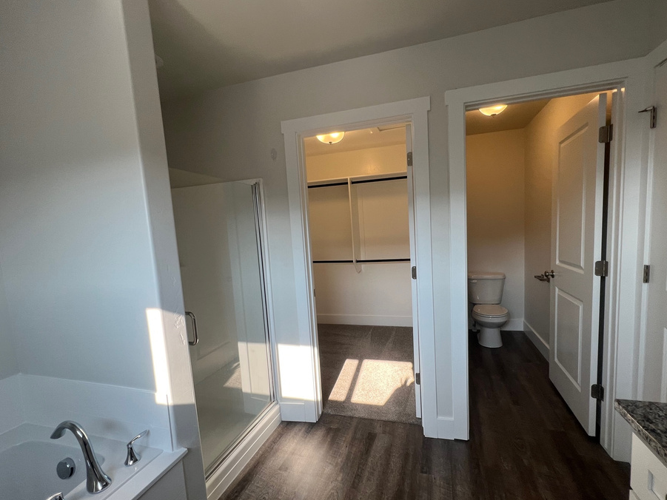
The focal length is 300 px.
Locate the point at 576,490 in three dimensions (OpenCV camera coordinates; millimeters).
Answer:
(1216, 1203, 1361)

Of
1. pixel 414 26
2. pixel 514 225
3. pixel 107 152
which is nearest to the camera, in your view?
pixel 107 152

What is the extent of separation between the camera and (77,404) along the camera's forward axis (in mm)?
1419

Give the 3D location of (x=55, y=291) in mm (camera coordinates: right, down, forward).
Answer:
(-1240, 189, 1398)

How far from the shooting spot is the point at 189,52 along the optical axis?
1.73 meters

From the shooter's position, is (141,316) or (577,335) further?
(577,335)

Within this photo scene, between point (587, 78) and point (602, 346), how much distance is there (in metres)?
1.45

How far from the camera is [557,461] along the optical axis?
1.54 m

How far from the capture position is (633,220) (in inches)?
55.3

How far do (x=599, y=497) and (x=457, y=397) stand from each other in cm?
73

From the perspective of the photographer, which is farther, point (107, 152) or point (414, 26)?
point (414, 26)

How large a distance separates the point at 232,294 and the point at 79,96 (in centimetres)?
134

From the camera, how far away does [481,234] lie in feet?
11.5

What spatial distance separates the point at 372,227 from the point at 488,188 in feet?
4.87

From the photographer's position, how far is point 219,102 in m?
2.16

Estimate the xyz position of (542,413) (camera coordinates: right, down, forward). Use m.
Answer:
(1.47, 1.15, 1.94)

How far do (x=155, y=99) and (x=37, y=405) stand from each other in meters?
1.60

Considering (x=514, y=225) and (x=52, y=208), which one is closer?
(x=52, y=208)

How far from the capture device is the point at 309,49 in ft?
5.73

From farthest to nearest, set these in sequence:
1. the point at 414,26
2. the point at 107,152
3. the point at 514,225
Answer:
the point at 514,225 > the point at 414,26 > the point at 107,152

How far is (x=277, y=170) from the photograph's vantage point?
2046 millimetres

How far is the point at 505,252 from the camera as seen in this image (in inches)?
135

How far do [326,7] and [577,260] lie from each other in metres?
2.01
